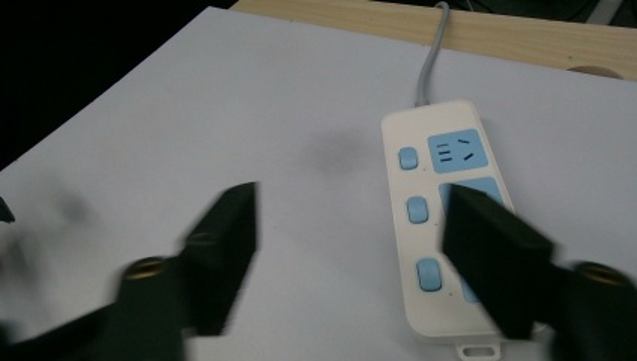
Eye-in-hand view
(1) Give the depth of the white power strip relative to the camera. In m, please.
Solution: The estimated depth of the white power strip from the camera is 0.23 m.
